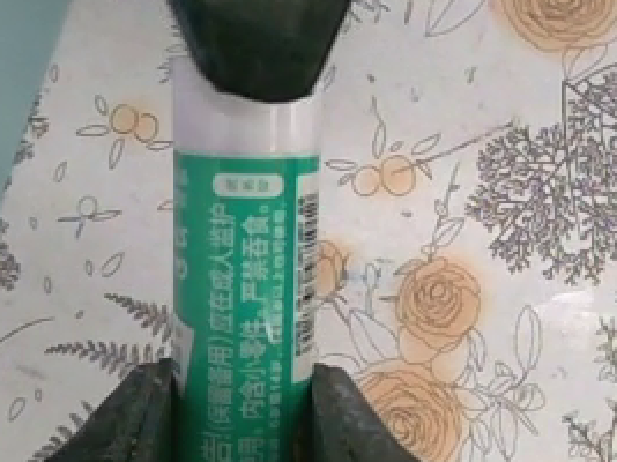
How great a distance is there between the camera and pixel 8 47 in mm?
331

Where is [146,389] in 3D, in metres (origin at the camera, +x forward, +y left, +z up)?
(0.126, 0.021, -0.020)

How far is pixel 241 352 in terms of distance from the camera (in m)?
0.128

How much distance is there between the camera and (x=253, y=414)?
0.129 m

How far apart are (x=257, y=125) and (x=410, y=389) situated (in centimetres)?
21.3

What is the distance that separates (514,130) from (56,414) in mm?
177

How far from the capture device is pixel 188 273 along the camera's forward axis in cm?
12.9

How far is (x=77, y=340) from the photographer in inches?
12.96

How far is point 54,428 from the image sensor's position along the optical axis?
0.330 meters

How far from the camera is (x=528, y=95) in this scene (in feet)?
1.048

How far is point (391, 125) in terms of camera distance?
32.2 centimetres

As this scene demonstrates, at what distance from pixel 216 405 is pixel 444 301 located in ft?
0.656

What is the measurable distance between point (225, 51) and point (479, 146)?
0.219 metres

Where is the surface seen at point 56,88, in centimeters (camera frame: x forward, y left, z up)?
(33.0, 8.5, 4.7)

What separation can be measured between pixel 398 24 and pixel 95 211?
116 mm

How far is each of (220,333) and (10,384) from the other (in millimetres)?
225

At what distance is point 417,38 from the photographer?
1.056 ft

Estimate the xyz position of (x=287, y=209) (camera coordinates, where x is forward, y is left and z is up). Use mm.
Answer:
(126, 3, 3)
